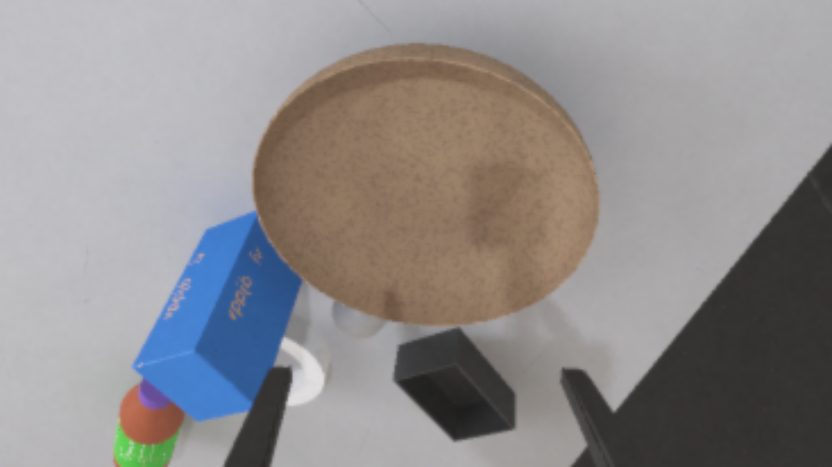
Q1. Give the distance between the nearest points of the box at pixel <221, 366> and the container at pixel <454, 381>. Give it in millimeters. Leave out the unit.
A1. 105

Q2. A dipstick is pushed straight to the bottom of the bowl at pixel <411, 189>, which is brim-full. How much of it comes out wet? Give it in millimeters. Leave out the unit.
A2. 48

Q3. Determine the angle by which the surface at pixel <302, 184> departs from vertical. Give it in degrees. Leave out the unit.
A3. 49

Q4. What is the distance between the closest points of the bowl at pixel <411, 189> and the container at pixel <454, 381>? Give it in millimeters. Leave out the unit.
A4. 64

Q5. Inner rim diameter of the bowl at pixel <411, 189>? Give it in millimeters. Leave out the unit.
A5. 184

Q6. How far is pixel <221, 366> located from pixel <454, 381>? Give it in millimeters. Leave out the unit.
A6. 230

